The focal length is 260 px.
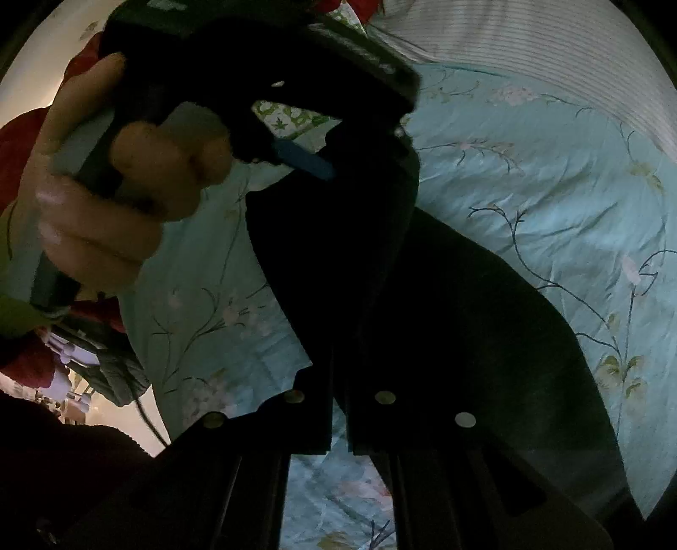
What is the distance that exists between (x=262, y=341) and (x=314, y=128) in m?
0.287

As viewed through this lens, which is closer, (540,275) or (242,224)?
(540,275)

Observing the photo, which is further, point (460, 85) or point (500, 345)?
point (460, 85)

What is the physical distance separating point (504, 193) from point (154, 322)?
1.385 ft

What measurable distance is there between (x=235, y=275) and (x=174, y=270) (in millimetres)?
97

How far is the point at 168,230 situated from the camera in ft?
1.005

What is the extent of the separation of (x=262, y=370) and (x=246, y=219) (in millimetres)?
157

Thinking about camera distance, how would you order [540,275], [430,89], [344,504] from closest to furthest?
[344,504]
[540,275]
[430,89]

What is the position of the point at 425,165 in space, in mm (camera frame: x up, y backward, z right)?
(130, -261, 99)

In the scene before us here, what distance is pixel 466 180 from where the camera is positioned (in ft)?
0.795

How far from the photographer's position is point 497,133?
0.247m

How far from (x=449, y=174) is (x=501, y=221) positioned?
7.6cm

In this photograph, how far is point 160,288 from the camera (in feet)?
0.886

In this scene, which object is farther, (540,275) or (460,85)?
(460,85)

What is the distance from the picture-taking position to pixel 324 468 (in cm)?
16.8

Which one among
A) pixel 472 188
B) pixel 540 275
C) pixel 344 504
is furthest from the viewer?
pixel 472 188

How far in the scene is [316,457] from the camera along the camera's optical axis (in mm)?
174

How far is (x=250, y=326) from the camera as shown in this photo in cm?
23.3

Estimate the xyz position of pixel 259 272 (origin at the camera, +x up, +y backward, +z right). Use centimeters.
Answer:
(0.9, -25.2, -7.7)

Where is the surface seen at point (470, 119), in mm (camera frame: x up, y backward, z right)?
(213, -263, 176)

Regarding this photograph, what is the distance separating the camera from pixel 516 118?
24.5 centimetres

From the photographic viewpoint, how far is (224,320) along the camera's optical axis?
0.240 meters

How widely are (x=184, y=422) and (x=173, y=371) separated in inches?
2.19
